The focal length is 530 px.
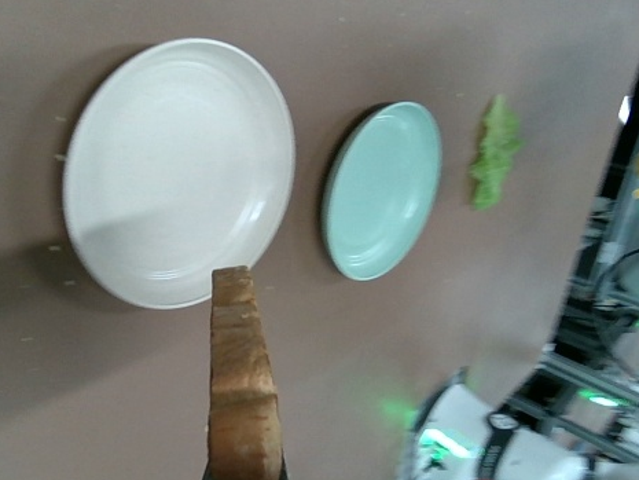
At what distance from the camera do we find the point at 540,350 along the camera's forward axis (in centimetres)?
155.7

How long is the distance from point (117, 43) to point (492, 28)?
532mm

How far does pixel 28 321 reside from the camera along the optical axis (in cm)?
34.8

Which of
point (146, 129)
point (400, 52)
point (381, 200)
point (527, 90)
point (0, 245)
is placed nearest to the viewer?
point (0, 245)

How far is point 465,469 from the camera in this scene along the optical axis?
0.955m

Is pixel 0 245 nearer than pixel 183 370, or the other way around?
pixel 0 245

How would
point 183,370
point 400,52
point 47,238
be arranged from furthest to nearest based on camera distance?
point 400,52 > point 183,370 > point 47,238

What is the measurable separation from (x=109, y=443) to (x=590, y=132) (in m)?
1.161

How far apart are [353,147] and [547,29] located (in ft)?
1.647

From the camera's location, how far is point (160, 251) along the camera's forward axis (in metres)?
0.405

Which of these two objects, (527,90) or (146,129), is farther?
(527,90)

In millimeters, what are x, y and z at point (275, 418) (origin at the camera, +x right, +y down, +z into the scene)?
(-11, 44, 128)

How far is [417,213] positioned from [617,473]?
0.598 metres

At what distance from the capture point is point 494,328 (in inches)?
45.44

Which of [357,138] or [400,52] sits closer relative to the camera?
[357,138]

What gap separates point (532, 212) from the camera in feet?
3.581

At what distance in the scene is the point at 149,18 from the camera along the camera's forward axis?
1.162 feet

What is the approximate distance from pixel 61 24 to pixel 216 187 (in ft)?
0.530

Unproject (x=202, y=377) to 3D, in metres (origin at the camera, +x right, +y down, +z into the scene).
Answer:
(-0.113, 0.132, 0.500)

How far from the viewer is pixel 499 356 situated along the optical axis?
1.257 metres

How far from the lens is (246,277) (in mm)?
193

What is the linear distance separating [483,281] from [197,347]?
670mm

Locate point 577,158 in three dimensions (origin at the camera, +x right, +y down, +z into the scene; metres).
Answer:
(0.559, -0.174, 1.206)
